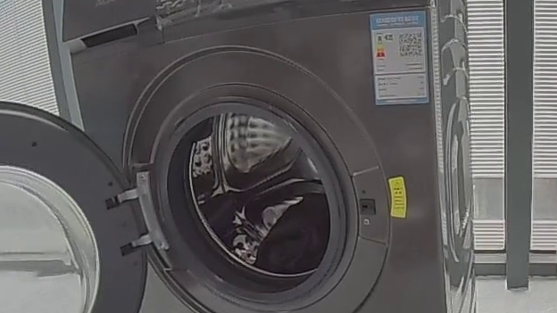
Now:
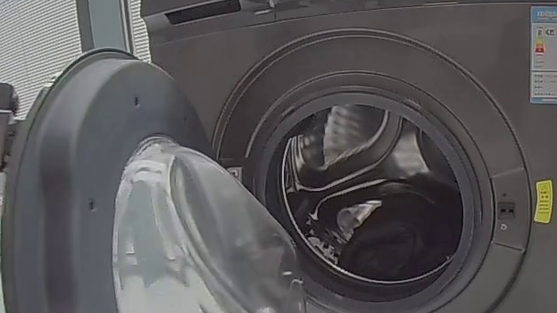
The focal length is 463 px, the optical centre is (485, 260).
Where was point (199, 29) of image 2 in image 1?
[106, 52]
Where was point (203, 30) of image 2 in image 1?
[108, 53]
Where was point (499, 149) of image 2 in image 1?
[355, 149]
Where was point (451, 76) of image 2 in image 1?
[307, 84]
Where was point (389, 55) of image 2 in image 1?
[255, 68]
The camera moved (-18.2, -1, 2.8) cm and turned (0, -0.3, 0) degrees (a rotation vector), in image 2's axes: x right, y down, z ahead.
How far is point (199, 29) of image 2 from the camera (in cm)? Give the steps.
Same point in image 1: (106, 52)
Lens distortion: too large to triangulate
Estimated depth ≈ 49.8 cm
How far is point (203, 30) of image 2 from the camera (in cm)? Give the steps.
Same point in image 1: (108, 53)
Lens distortion: too large to triangulate
Estimated depth ≈ 49.9 cm
